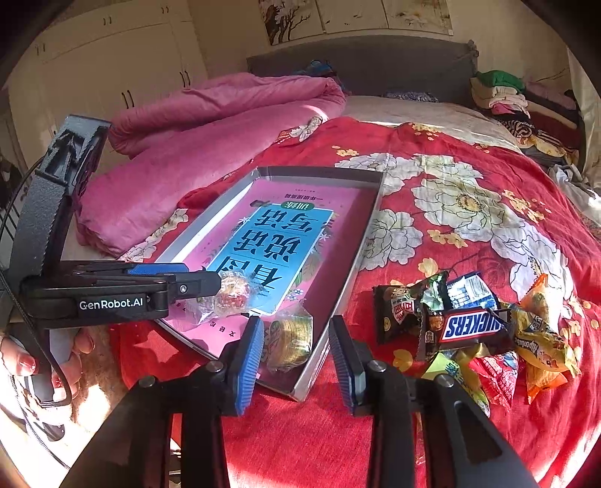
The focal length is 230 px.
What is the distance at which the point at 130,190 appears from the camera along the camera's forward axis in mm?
337

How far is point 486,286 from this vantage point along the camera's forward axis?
15.0 centimetres

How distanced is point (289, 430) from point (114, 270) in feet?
0.600

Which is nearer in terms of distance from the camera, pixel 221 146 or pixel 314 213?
pixel 314 213

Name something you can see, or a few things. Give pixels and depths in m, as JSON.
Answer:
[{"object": "red floral quilt", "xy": [470, 225], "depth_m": 0.222}]

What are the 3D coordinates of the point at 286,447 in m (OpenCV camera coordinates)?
(-0.008, 0.129, 0.123)

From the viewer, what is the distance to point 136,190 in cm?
34.3

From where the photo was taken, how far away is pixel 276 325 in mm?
163

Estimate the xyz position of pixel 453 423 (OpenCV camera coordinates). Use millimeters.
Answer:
(47, 49, 45)

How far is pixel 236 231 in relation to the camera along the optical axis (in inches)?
12.05

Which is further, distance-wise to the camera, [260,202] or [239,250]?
[260,202]

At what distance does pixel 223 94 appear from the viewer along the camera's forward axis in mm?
622

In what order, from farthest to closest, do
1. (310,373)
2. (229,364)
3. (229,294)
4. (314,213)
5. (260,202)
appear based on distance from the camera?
1. (260,202)
2. (314,213)
3. (229,294)
4. (310,373)
5. (229,364)

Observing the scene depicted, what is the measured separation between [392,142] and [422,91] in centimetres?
153.3

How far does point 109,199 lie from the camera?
0.314m

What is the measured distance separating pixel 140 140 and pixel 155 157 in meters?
0.414

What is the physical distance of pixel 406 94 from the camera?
1.253 m

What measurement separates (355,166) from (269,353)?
1.172 ft
